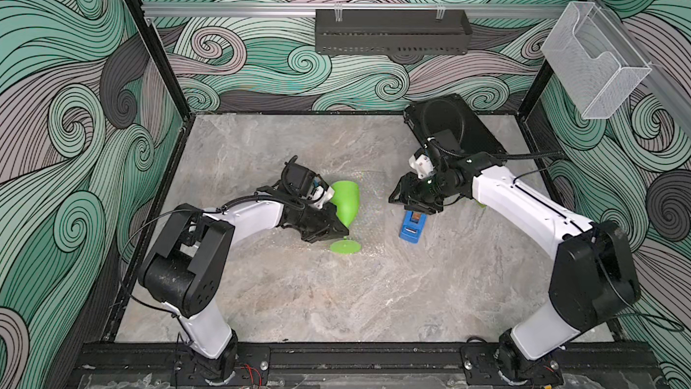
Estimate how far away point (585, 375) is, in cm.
73.7
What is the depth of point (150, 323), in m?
0.808
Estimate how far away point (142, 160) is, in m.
1.023
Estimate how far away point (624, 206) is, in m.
0.852
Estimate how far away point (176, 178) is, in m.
1.073
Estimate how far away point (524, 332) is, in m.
0.621
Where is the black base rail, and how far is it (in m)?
(101, 358), 0.764 m
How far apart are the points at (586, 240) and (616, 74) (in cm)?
46.1
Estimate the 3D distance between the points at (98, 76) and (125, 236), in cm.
41.3
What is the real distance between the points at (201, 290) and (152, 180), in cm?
71.3
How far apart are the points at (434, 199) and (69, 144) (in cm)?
77.6
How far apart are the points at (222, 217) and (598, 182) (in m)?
0.947
